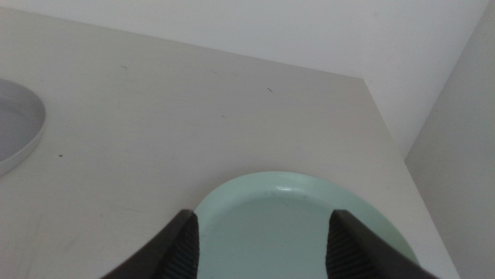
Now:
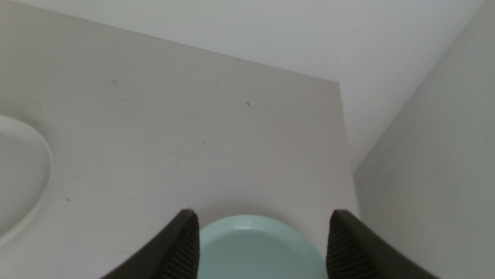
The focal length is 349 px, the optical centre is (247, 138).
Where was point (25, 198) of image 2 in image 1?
[7, 151]
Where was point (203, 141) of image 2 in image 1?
[221, 115]
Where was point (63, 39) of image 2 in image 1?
[74, 35]
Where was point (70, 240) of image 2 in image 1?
[57, 194]
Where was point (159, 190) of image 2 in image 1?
[172, 152]
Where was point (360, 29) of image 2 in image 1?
[382, 16]
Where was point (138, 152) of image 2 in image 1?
[147, 120]
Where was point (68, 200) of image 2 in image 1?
[60, 156]
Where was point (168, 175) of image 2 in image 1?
[183, 141]
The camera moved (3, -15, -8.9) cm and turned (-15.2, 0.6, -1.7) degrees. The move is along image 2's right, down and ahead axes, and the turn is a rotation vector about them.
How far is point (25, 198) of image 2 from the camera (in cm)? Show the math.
Match in image 1: (7, 151)
Lens distortion: small
Without the rotation = (7, 151) rotated by (15.2, -0.6, 1.7) degrees = (-4, 49)
Shift in y = 49 - 198 = -149 px
Pixels from centre = 49 - 138 = -89 px
Depth = (focal length · move down - pixels from centre · move ahead) / shift = (349 · (-15) - (-89) · (-8.9)) / (-149) = (-5235 - 792.1) / (-149) = -6027.1 / (-149) = 40.5 cm
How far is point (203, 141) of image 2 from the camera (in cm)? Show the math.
Match in image 1: (221, 115)
Lens distortion: small
Without the rotation = (221, 115) rotated by (15.2, -0.6, 1.7) degrees = (218, 17)
Shift in y = 17 - 141 = -124 px
Pixels from centre = 17 - 138 = -121 px
Depth = (focal length · move down - pixels from centre · move ahead) / shift = (349 · (-15) - (-121) · (-8.9)) / (-124) = (-5235 - 1076.9) / (-124) = -6311.9 / (-124) = 50.9 cm
